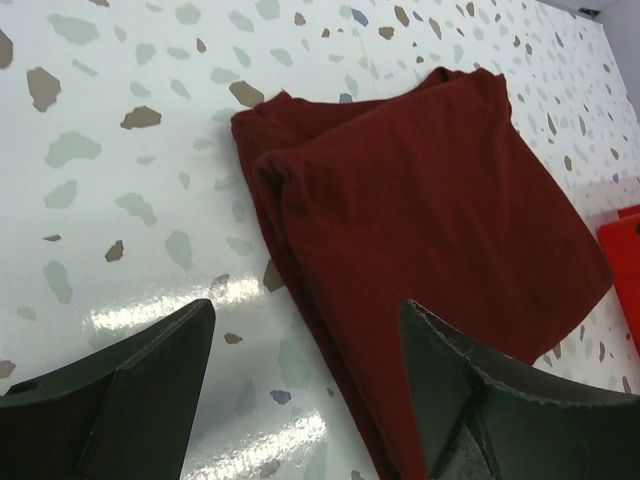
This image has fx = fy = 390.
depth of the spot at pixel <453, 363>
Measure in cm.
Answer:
8.8 cm
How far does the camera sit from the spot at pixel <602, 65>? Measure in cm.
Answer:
53.4 cm
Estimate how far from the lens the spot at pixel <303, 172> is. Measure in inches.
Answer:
7.2 in
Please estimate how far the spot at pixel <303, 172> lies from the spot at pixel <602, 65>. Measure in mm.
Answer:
568 mm
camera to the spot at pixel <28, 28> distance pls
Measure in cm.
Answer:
17.2 cm
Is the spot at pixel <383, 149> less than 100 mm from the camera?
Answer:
no
